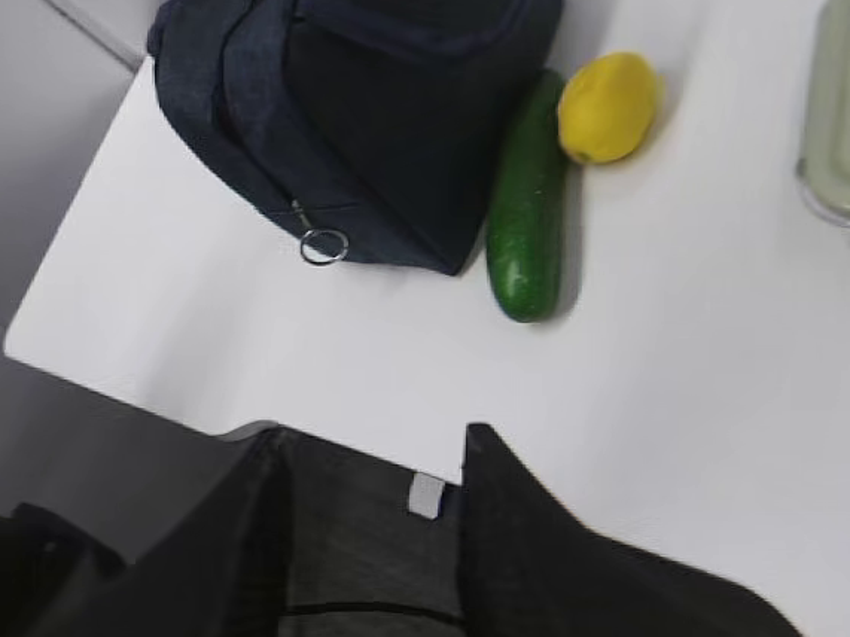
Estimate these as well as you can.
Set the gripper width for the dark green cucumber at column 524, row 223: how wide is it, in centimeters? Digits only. 4.0
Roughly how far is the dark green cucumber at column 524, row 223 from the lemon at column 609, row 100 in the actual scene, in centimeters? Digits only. 7.9
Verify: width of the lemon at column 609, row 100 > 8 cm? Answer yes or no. No.
